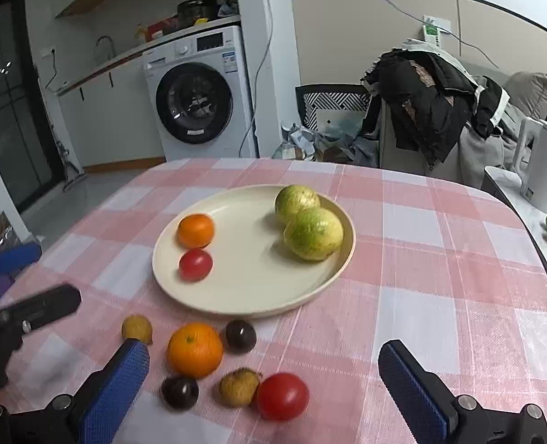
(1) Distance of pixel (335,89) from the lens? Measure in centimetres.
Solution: 173
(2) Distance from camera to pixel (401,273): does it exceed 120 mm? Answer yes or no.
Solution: yes
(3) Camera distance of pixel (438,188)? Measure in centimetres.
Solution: 39
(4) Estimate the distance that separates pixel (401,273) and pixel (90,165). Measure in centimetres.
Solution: 286
